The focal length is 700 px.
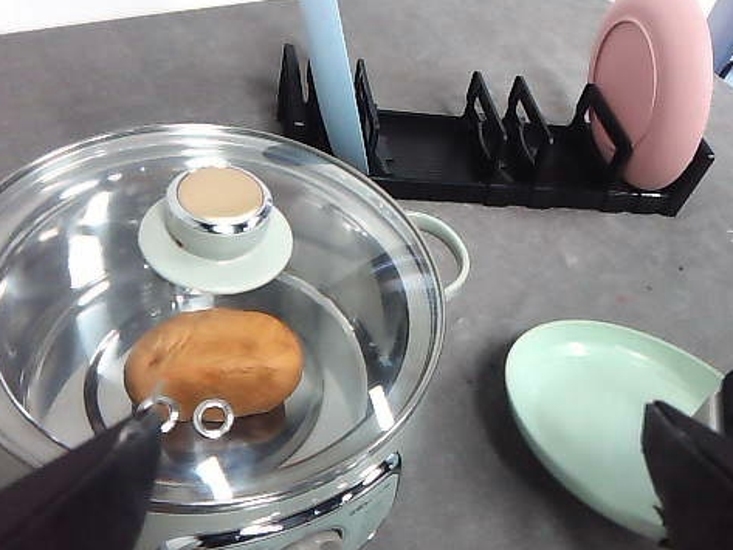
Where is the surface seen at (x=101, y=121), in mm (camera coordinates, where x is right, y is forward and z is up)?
(-236, 644, 137)

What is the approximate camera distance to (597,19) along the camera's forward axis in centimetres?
101.3

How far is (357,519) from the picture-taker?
0.339m

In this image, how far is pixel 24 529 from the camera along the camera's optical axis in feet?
0.291

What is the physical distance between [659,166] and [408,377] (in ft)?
1.312

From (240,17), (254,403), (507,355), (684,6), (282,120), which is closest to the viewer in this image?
(254,403)

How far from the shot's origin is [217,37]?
0.776 meters

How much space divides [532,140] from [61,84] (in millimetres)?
459

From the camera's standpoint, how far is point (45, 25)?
0.731 meters

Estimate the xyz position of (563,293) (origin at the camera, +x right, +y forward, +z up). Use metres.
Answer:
(0.173, 0.609, -0.016)

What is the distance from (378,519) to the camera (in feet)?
1.189

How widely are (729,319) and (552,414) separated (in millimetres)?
230

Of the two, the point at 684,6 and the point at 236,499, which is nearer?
the point at 236,499

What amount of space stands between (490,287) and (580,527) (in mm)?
209

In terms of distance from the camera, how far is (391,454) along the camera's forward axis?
339 millimetres

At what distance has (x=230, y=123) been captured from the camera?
2.227ft

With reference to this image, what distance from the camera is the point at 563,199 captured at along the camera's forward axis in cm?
68.0

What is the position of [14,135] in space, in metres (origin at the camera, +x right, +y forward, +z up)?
(-0.294, 0.610, 0.117)

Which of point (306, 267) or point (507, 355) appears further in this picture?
point (507, 355)

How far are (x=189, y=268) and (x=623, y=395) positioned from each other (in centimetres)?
36.4

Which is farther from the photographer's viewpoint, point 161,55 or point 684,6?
point 161,55

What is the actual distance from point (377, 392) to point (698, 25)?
16.95 inches

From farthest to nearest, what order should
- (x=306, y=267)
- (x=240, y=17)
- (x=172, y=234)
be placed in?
(x=240, y=17), (x=306, y=267), (x=172, y=234)
